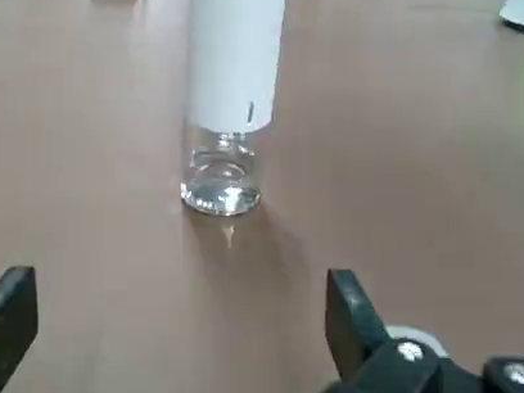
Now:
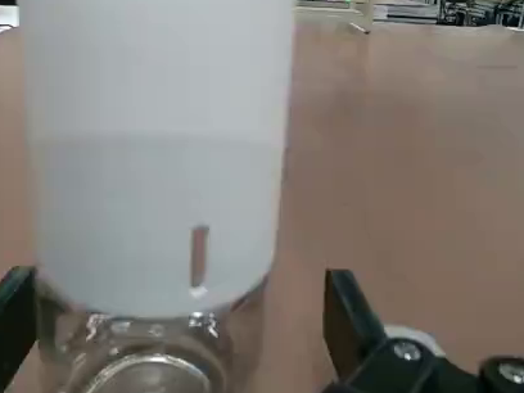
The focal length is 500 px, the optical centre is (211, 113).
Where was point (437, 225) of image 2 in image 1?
[350, 116]
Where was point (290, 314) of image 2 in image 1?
[273, 156]
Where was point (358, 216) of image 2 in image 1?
[308, 113]
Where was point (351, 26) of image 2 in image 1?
out of view
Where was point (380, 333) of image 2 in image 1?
on the gripper
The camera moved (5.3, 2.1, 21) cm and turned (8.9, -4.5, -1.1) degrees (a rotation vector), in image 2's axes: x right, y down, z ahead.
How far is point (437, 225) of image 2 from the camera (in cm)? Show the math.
In image 1: (350, 116)
Lens distortion: small
With the camera's turn undone = (350, 116) rotated by (-8.9, 4.5, 1.1) degrees = (395, 199)
Parallax in x = 395 - 437 = -42 px
Pixels from centre = 395 - 211 = 184 px
Depth = (focal length * move right - pixels from centre * move ahead) / parallax = (500 * 5.3 - 184 * 21) / (-42) = (2650 - 3864) / (-42) = -1214 / (-42) = 28.9 cm
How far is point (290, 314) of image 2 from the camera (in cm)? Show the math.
In image 1: (273, 156)
Lens distortion: small
With the camera's turn undone = (273, 156) rotated by (-8.9, 4.5, 1.1) degrees = (314, 239)
Parallax in y = 239 - 314 = -75 px
Pixels from centre = 239 - 113 = 126 px
Depth = (focal length * move down - pixels from centre * move ahead) / parallax = (500 * 2.1 - 126 * 21) / (-75) = (1050 - 2646) / (-75) = -1596 / (-75) = 21.3 cm
